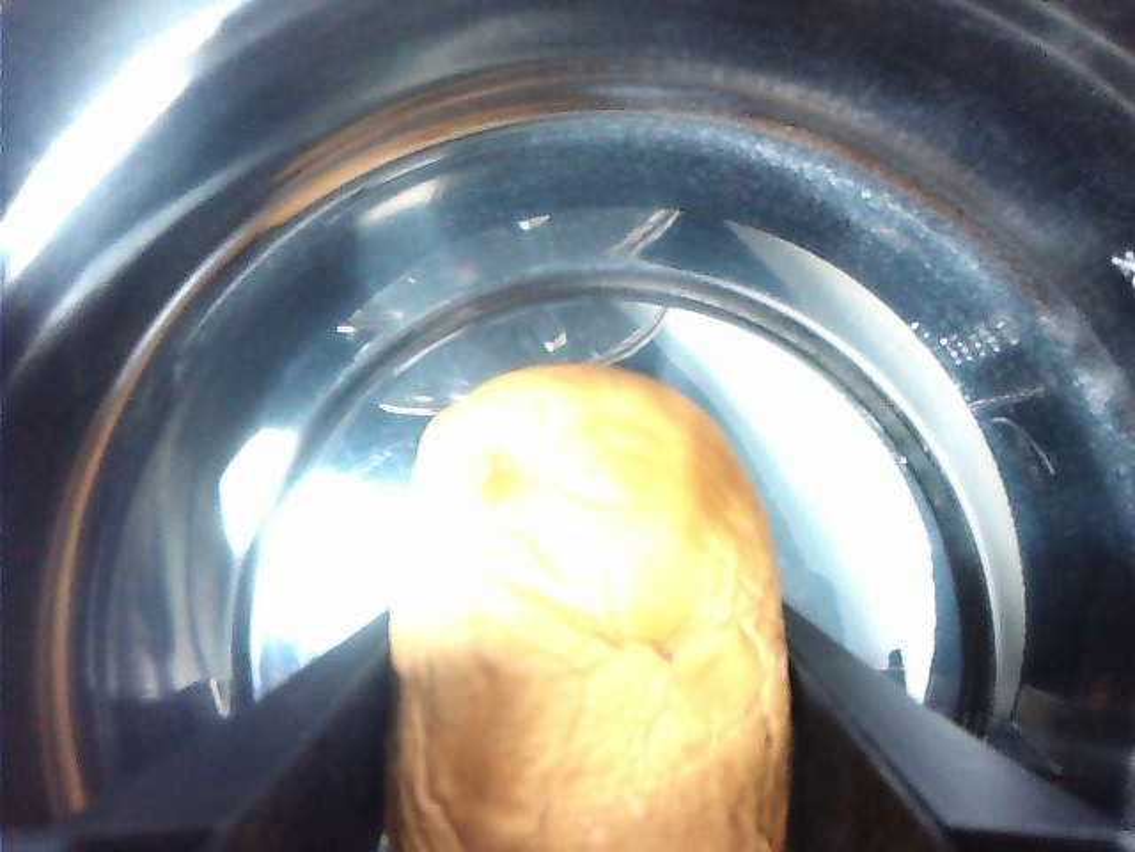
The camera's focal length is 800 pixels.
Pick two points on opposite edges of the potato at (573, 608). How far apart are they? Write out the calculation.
True span ≈ 4.6 cm
Opposite edges: (394, 608), (779, 608)
Span in pixels = 779 - 394 = 385 px
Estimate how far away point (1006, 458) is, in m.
0.134
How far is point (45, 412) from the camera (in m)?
0.117
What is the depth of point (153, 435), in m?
0.138
